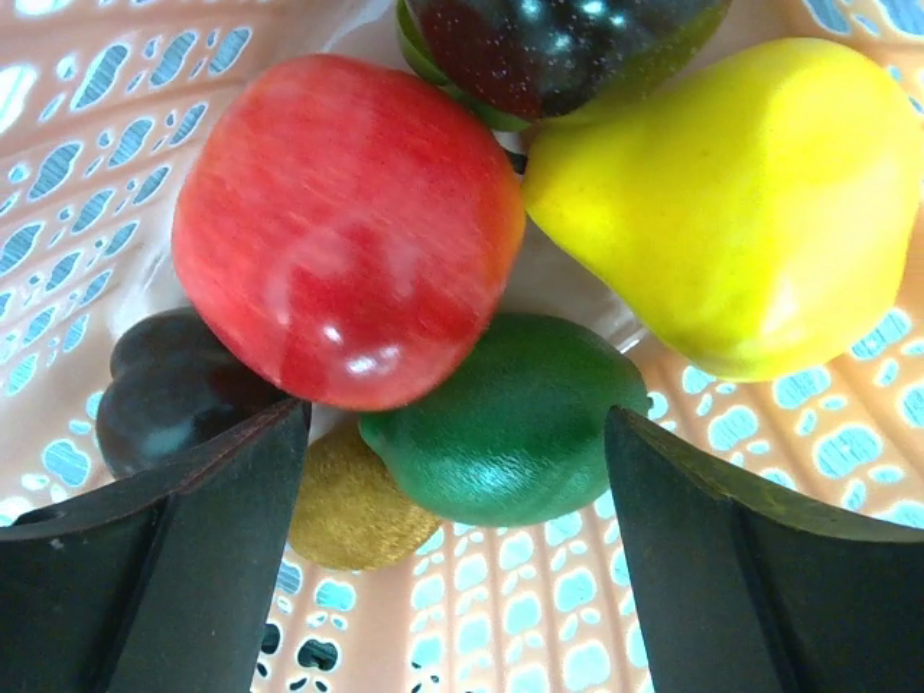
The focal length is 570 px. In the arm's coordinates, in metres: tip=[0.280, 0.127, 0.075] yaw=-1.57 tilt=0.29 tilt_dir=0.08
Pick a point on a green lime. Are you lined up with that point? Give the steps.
Green lime: pixel (506, 426)
Spot straight below the gripper: (453, 413)
Error right in the image ≈ 0.014 m
Error up in the image ≈ -0.001 m
Image right, in the arm's axes = (cos(yaw), sin(yaw)) = (cos(-1.57), sin(-1.57)) = (0.001, -1.000)
Image up, in the arm's axes = (-sin(yaw), cos(yaw)) = (1.000, 0.001)
Move = error right * image right + error up * image up = 0.014 * (0.001, -1.000) + (-0.001) * (1.000, 0.001) = (-0.001, -0.014) m
Goal = tip + move = (0.280, 0.127) + (-0.001, -0.014) = (0.279, 0.113) m
Length of the move = sqrt((-0.001)^2 + (-0.014)^2) = 0.014 m
Lined up (within 0.02 m)? 0.014 < 0.02, so yes
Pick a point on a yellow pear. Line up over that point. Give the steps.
Yellow pear: pixel (737, 202)
Spot straight below the gripper: (453, 413)
Error right in the image ≈ 0.060 m
Error up in the image ≈ 0.057 m
Image right, in the arm's axes = (cos(yaw), sin(yaw)) = (cos(-1.57), sin(-1.57)) = (0.001, -1.000)
Image up, in the arm's axes = (-sin(yaw), cos(yaw)) = (1.000, 0.001)
Move = error right * image right + error up * image up = 0.060 * (0.001, -1.000) + 0.057 * (1.000, 0.001) = (0.057, -0.060) m
Goal = tip + move = (0.280, 0.127) + (0.057, -0.060) = (0.337, 0.067) m
Length of the move = sqrt(0.057^2 + (-0.060)^2) = 0.083 m
Lined up before the move (within 0.02 m)? 0.083 >= 0.02, so no
